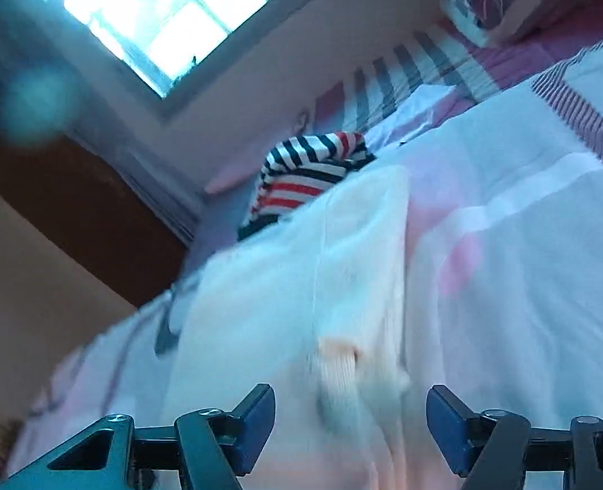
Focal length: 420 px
**camera to the spot at pixel <409, 156> distance pls**
1 foot.

**What's the camera depth reading for the spot at pixel <118, 32>?
A: 6 feet
B: 12 feet
C: 3 feet**
A

**Less than 1 foot between the lens and the small ribbed cuff seen at <337, 360>?
A: Yes
B: No**
A

